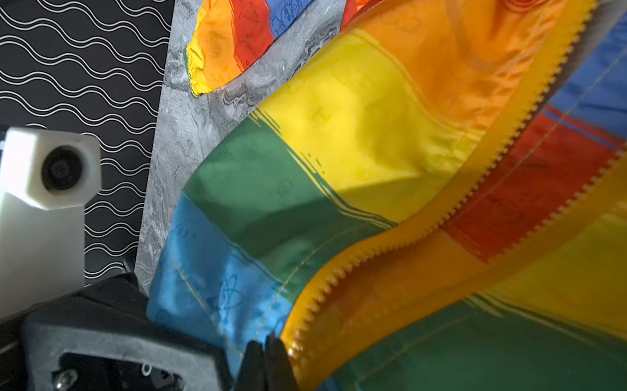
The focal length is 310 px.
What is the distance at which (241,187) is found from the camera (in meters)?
0.14

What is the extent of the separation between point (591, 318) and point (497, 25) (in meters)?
0.11

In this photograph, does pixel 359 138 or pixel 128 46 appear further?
pixel 128 46

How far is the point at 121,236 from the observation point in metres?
0.60

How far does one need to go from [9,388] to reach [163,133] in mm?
466

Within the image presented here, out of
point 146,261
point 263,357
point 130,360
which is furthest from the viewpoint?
point 146,261

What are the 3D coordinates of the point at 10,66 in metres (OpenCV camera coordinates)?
(-0.483, -0.193, 0.417)

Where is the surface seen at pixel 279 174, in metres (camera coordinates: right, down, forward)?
(-0.017, -0.010, 0.142)

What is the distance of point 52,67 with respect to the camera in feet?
1.50

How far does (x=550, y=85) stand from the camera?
13.3 cm

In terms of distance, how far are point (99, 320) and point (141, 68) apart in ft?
1.92

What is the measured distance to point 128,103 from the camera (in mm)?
554

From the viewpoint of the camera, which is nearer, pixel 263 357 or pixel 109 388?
pixel 263 357

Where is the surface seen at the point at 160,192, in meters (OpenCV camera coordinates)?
(-0.265, -0.005, 0.502)

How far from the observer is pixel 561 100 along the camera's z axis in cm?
12.8

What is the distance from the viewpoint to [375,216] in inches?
5.39

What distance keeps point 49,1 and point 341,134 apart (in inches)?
23.50

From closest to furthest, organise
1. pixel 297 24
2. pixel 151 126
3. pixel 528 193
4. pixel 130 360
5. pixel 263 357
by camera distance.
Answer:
pixel 263 357 < pixel 130 360 < pixel 528 193 < pixel 297 24 < pixel 151 126

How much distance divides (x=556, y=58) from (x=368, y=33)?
71mm

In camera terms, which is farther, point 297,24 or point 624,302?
point 297,24

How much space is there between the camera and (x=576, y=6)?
0.13 metres

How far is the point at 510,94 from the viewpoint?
0.449 feet

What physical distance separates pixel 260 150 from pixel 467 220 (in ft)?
0.30
